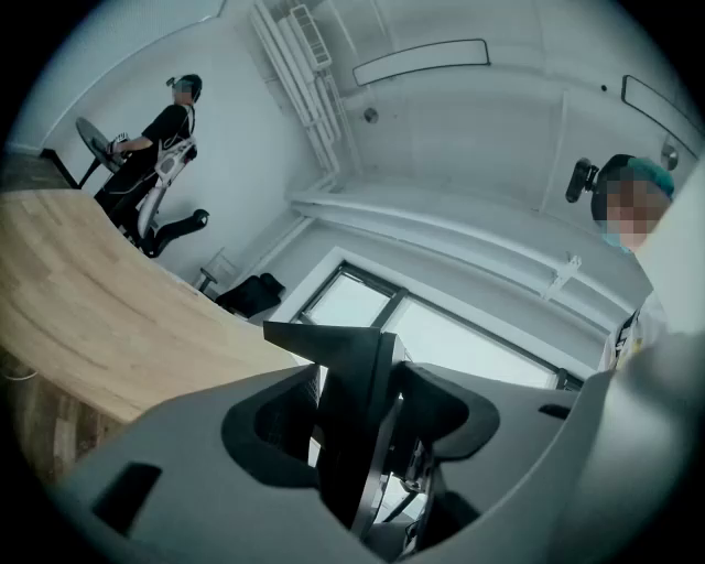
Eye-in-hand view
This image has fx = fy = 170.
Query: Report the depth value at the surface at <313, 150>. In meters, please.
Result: 2.21
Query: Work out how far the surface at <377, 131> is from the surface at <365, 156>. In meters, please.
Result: 0.50
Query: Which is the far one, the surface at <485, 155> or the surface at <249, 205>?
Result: surface at <249, 205>
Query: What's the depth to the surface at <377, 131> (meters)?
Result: 1.80
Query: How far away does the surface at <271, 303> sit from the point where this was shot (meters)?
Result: 1.66
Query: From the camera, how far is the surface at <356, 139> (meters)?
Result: 2.08
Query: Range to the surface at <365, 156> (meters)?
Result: 2.27
